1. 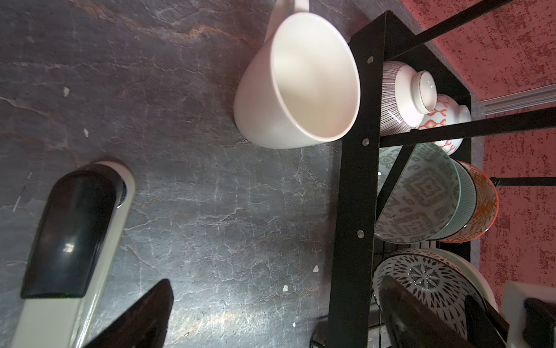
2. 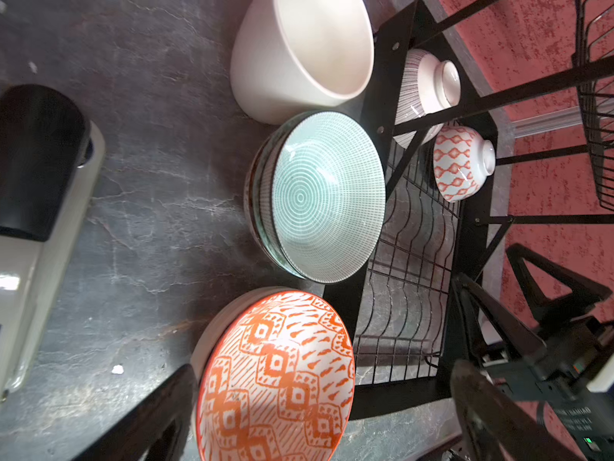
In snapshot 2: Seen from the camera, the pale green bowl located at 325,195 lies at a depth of 23.5 cm.
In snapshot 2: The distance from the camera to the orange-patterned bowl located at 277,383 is 21.6 cm.
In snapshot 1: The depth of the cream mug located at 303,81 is 19.4 cm.
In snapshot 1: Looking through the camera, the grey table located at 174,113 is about 18.6 cm away.
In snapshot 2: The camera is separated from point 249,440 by 18.8 cm.
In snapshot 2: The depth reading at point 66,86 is 17.0 cm.
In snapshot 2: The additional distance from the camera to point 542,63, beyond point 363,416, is 24.7 cm.
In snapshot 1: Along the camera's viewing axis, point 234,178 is 21.5 cm out.
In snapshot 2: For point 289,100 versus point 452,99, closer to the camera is point 289,100.
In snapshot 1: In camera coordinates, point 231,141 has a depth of 21.3 cm.
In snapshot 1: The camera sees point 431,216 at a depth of 24.6 cm.
